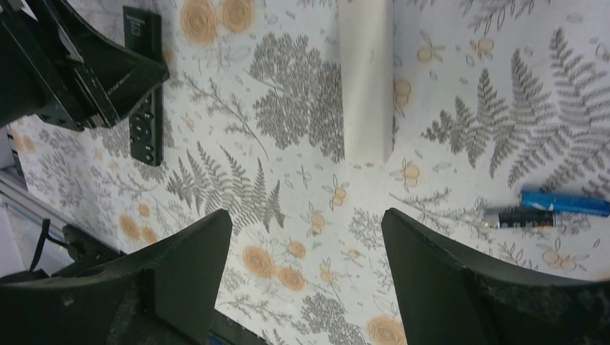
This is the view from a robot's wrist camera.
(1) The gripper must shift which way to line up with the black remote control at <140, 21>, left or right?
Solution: left
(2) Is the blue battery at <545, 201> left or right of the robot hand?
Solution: right
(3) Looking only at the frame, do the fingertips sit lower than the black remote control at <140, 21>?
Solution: yes
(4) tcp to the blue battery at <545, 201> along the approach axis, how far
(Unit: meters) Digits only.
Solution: 0.027
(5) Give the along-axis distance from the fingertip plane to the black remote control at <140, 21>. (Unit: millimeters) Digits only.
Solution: 197
